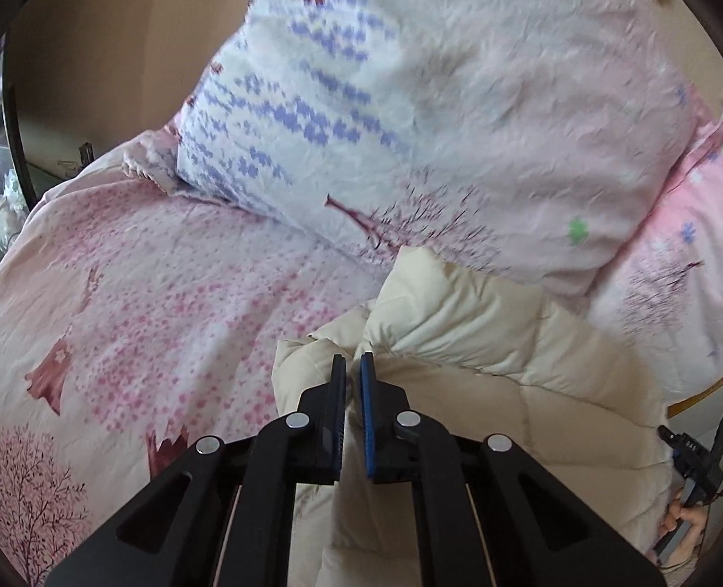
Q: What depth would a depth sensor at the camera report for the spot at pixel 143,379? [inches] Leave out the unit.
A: 4.9
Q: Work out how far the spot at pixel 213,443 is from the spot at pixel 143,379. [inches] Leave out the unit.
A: 3.9
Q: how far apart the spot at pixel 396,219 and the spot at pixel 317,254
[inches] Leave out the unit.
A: 2.9
